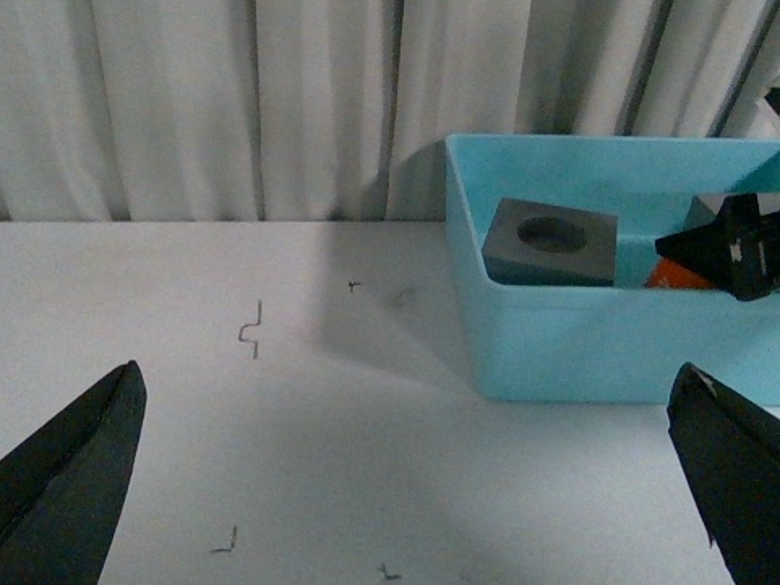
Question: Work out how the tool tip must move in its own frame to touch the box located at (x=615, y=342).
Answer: Right: 6.6 in, down: 7.6 in, forward: 9.4 in.

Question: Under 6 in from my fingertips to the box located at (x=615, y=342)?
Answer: No.

